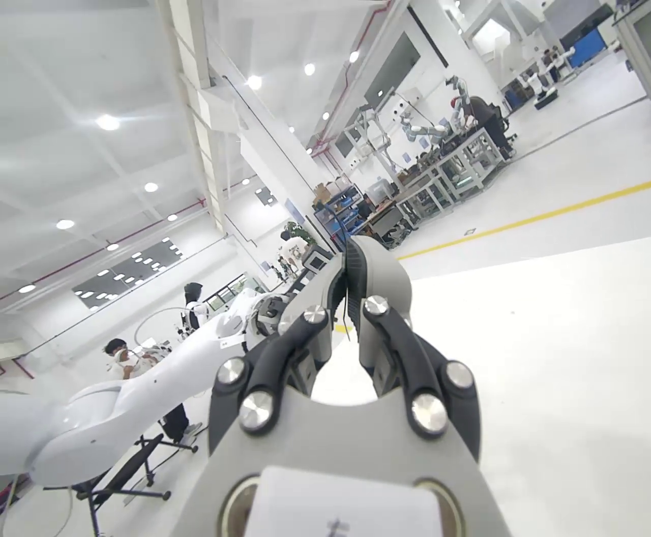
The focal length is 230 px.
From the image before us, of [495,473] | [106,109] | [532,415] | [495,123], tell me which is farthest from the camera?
[495,123]

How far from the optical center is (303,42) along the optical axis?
3.864 m

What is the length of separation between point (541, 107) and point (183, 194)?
8.245 meters

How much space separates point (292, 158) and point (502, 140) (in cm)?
361.5

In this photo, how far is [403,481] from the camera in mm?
48

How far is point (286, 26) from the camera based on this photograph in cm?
344.1

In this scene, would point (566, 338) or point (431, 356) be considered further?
point (566, 338)

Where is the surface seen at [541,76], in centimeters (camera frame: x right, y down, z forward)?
(413.4, -367.0, 476.6)

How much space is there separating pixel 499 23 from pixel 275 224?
6.541 m

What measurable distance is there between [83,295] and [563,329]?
25.448 feet

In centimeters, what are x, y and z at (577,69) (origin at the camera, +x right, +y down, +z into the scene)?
(482.3, -375.5, 467.6)

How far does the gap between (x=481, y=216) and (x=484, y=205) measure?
389 millimetres

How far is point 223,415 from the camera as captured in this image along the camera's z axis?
61 mm

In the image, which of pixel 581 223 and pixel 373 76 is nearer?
pixel 581 223

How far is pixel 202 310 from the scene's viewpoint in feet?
8.536

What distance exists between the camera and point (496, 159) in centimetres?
387.4

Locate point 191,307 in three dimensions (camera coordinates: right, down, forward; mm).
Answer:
(-1773, 652, 2614)

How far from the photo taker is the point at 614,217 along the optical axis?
4.696 feet

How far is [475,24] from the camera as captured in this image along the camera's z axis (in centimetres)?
461.9

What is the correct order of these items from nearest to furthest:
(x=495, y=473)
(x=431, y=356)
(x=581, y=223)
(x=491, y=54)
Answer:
1. (x=431, y=356)
2. (x=495, y=473)
3. (x=581, y=223)
4. (x=491, y=54)

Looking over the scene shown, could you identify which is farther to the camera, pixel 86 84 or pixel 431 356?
pixel 86 84

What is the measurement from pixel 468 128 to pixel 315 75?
3253 mm

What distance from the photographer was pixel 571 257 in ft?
1.516
